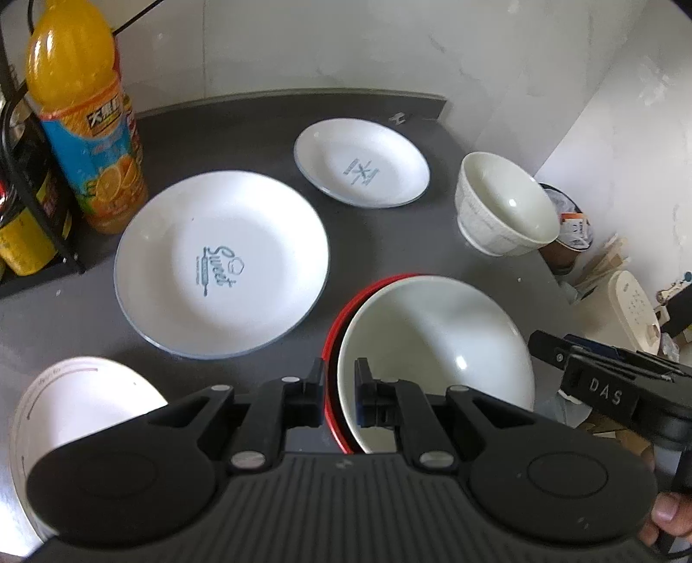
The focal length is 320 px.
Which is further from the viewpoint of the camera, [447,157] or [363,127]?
[447,157]

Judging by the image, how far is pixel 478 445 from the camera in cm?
6.5

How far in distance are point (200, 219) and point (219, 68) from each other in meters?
0.23

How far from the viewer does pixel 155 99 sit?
0.34m

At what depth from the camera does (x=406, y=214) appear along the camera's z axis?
1.308 feet

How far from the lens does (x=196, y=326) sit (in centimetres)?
27.0

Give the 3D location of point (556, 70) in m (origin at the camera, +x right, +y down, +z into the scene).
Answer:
(0.506, -0.513, 0.497)

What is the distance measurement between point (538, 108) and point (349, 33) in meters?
0.56

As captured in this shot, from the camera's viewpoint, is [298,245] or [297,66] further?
[297,66]

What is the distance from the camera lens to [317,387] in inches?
4.20

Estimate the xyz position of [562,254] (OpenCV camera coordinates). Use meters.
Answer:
(0.557, -0.086, 0.671)

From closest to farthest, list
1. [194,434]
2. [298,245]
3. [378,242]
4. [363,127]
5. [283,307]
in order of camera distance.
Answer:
[194,434]
[283,307]
[298,245]
[378,242]
[363,127]

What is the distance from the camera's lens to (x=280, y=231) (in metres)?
0.33

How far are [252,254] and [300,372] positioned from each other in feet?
0.42

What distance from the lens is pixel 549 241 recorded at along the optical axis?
32.8 cm

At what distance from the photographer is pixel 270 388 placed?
0.10 meters

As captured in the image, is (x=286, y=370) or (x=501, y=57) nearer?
(x=286, y=370)

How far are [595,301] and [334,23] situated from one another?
67.1 centimetres

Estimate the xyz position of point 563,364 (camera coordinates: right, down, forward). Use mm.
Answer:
(134, 46, 158)

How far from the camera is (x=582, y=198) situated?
30.07 inches

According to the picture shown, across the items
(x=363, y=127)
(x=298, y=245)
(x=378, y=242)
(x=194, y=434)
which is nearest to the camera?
(x=194, y=434)

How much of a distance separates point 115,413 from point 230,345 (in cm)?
12.7

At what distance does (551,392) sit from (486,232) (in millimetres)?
214
